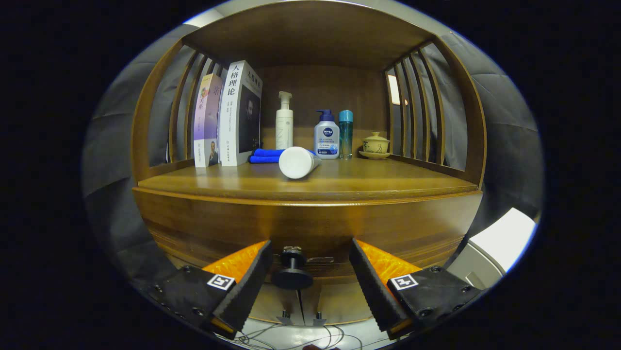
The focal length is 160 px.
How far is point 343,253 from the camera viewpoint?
0.142 metres

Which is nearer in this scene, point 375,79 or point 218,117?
point 218,117

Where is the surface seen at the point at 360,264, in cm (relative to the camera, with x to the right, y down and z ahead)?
(3.6, 7.4, 10.4)

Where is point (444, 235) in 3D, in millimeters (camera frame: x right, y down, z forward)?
(170, 80, 144)

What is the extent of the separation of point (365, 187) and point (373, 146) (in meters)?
0.278

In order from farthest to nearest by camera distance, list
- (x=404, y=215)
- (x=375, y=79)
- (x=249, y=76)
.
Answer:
(x=375, y=79) → (x=249, y=76) → (x=404, y=215)

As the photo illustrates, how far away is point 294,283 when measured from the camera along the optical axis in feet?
0.333

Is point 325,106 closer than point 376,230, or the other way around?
point 376,230

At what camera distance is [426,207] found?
0.133m

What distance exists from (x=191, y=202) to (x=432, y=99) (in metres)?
0.463

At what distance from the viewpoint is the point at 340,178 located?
0.598ft

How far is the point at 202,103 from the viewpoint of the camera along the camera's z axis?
0.219 meters

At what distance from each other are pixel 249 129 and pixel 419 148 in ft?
1.310

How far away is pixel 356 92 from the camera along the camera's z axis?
1.374 ft

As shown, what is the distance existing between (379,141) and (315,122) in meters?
0.194

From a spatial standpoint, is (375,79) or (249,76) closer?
(249,76)

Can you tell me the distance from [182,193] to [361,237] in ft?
0.639

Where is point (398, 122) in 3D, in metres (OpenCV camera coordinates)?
(0.251, -0.203, 0.398)

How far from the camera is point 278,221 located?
13.2 centimetres

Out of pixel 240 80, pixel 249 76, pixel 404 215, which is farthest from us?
pixel 249 76

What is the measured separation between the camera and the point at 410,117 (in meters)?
0.314

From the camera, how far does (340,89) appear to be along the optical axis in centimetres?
41.5

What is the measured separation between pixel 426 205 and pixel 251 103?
1.299 feet
